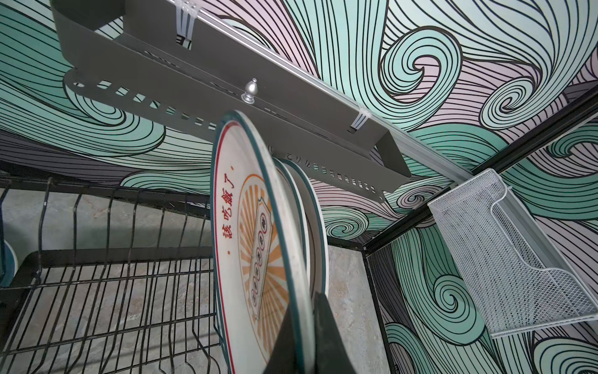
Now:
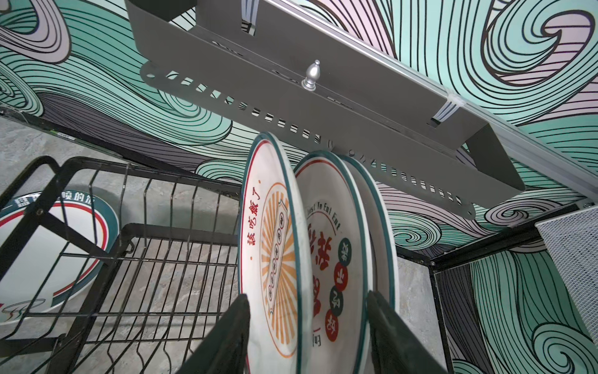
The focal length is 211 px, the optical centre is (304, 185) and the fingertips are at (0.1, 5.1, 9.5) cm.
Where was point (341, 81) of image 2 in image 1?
[275, 94]
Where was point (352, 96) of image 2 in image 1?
[284, 107]
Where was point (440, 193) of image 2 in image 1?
[359, 185]
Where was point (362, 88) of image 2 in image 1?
[294, 101]
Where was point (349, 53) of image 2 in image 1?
[281, 72]
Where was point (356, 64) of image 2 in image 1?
[288, 81]
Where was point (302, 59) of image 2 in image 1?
[239, 74]
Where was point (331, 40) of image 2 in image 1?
[265, 60]
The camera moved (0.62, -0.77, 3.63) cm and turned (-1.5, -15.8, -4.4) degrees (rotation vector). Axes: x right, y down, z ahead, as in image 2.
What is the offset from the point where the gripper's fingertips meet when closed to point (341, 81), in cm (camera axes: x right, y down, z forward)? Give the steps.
Same point in image 1: (275, 94)
Lens distortion: small
Corrected for the turn = (275, 94) rotated by (1.5, 15.8, 4.4) degrees = (341, 87)
Disparity in y = 87 − 81 = 6 px, too small to triangulate
Depth ≈ 27.7 cm
Right of the camera ≈ 4.9 cm
Down from the camera ≈ -12.7 cm
Offset = (right, down, depth) − fingertips = (4.9, -12.7, 27.7) − (0.1, 5.1, 9.5) = (4.8, -17.8, 18.2) cm
Between the fingers? no
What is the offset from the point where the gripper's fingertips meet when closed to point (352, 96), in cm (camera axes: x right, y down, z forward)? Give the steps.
Same point in image 1: (284, 107)
Lens distortion: small
Corrected for the turn = (284, 107) rotated by (1.5, 15.8, 4.4) degrees = (349, 100)
Disparity in y = 100 − 96 = 4 px, too small to triangulate
Depth ≈ 28.9 cm
Right of the camera ≈ 6.5 cm
Down from the camera ≈ -11.3 cm
Offset = (right, down, depth) − fingertips = (6.5, -11.3, 28.9) − (0.1, 5.1, 9.5) = (6.4, -16.4, 19.4) cm
Between the fingers? no
